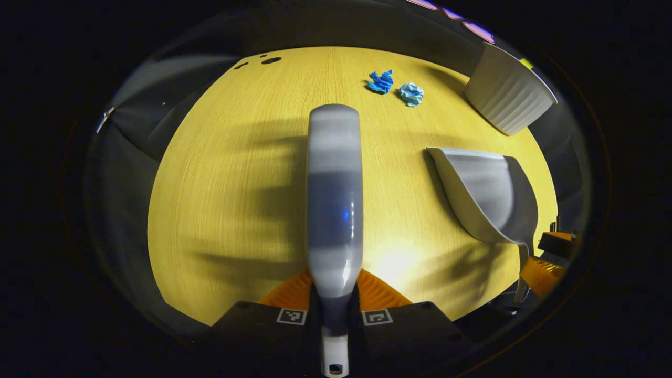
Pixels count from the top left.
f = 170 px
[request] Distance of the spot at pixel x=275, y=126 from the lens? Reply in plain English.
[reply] The spot at pixel x=275, y=126 appears at a camera distance of 0.192 m.
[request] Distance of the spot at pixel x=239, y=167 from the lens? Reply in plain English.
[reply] The spot at pixel x=239, y=167 appears at a camera distance of 0.173 m.
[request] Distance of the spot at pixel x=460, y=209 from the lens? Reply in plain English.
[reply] The spot at pixel x=460, y=209 appears at a camera distance of 0.158 m.
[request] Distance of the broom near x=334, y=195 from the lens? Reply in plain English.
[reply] The broom near x=334, y=195 appears at a camera distance of 0.104 m.
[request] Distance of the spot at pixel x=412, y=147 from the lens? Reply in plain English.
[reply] The spot at pixel x=412, y=147 appears at a camera distance of 0.192 m.
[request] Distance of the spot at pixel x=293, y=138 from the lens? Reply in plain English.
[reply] The spot at pixel x=293, y=138 appears at a camera distance of 0.186 m.
